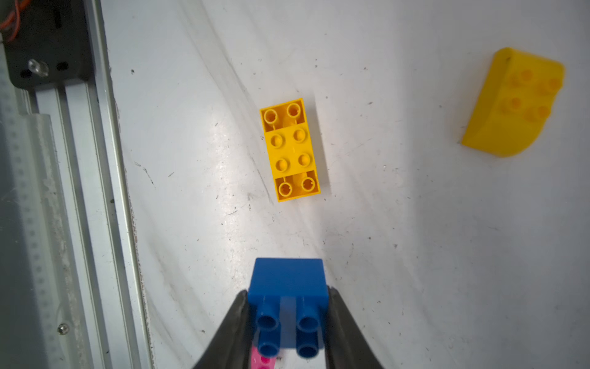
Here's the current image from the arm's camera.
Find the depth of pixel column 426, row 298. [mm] Its depth is about 162 millimetres.
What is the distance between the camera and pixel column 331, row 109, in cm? Depth: 15.9 centimetres.
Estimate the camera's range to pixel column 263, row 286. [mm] Close to 79 millimetres.
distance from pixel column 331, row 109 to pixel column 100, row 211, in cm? Close to 21.4 centimetres.
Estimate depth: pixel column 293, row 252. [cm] Somewhere near 16.8 centimetres.
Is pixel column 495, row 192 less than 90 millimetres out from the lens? no
